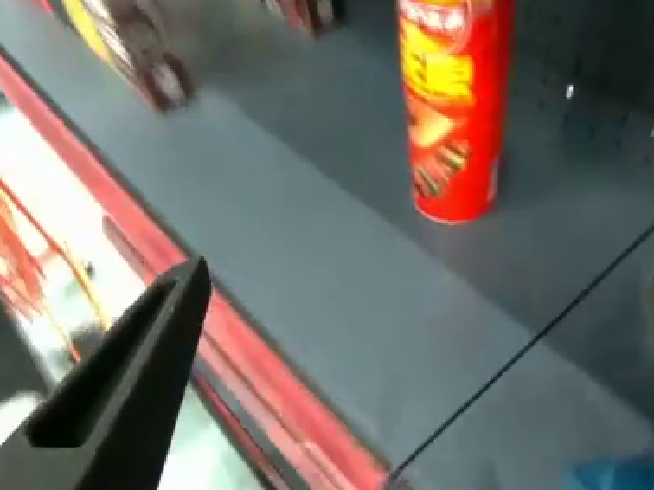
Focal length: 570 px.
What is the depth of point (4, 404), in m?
0.476
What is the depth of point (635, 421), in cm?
33.4
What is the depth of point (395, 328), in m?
0.387
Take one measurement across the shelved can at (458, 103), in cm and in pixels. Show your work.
Actual size ≈ 6.4 cm
Edge pixels: (407, 103), (504, 103)
Size in the image = 504 − 407 = 97 px
